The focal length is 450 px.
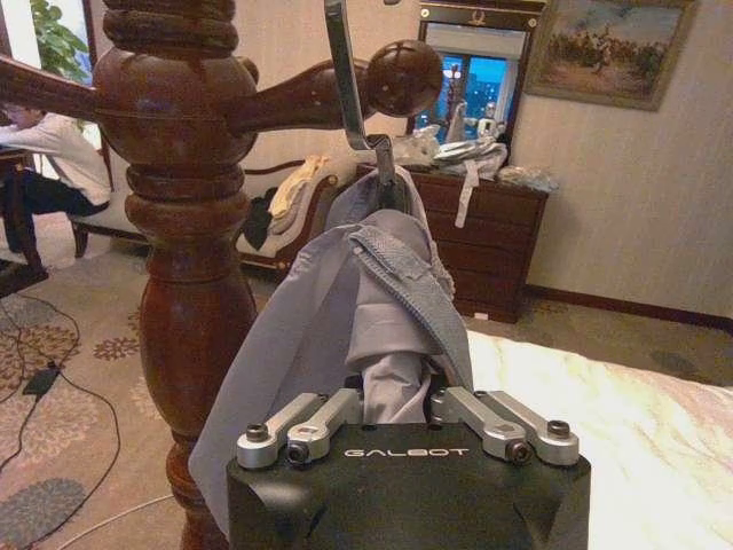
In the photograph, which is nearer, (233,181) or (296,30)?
(233,181)

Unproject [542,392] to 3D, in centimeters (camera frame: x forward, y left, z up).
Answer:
(129.4, -50.0, -32.3)

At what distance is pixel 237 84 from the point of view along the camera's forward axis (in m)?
0.241

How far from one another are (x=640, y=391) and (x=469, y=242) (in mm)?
1654

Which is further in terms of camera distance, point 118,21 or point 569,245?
point 569,245

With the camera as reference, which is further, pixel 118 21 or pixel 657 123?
pixel 657 123

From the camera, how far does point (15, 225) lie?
2.759 metres

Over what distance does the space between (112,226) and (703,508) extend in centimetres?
331.8

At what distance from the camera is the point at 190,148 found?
0.239 meters

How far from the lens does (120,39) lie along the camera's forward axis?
22.1 cm

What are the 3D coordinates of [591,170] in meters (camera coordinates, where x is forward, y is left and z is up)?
(3.058, -1.519, 0.750)

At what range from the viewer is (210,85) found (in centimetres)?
23.1

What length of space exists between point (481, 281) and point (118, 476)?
224.7cm

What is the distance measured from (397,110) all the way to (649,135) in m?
3.389

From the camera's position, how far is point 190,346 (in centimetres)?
28.8

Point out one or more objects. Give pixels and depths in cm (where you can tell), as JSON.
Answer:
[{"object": "wooden coat stand", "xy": [189, 264], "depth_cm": 27.4}, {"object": "shirt", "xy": [345, 311]}]

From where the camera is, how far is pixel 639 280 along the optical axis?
3.278m

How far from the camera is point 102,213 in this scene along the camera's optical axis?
3.054 metres
